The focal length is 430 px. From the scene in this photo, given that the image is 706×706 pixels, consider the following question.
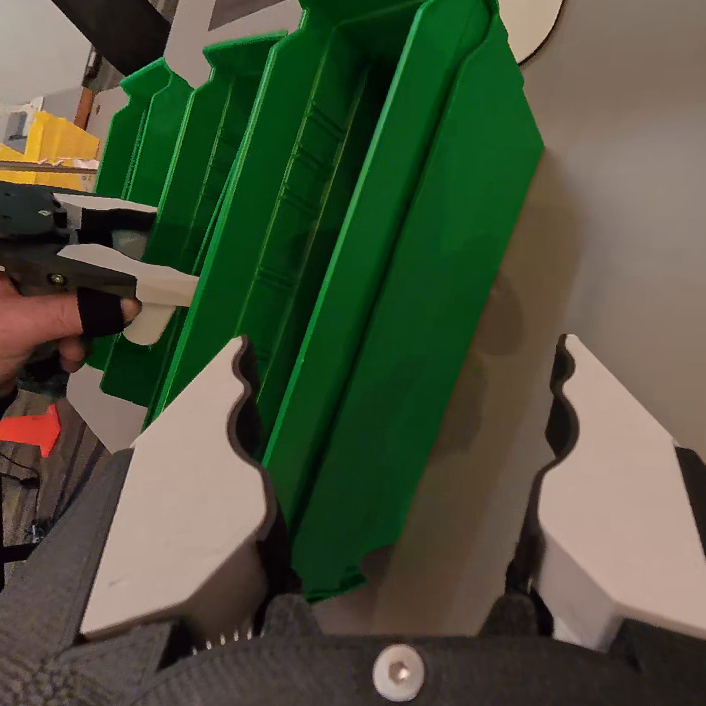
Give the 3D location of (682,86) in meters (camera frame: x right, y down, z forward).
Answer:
(0.169, -0.135, 0.207)

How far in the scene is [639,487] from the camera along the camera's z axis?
2.79 inches

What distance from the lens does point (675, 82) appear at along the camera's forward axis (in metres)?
0.210

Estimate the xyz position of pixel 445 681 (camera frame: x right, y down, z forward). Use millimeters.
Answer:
(11, 37, 46)

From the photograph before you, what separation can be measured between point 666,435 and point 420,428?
0.165 m

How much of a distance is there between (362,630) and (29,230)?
0.311 m

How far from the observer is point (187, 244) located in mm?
376

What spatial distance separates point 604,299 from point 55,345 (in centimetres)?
34.5

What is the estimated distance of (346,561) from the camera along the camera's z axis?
0.749 feet

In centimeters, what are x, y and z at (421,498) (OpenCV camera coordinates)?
(4.6, 9.3, 26.8)

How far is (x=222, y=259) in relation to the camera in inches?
9.24

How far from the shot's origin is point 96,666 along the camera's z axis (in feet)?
0.183

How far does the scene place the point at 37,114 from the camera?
1.561 metres

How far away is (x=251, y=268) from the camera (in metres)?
0.247

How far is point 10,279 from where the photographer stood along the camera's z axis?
28.6 centimetres

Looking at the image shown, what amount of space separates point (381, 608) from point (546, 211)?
0.267 metres
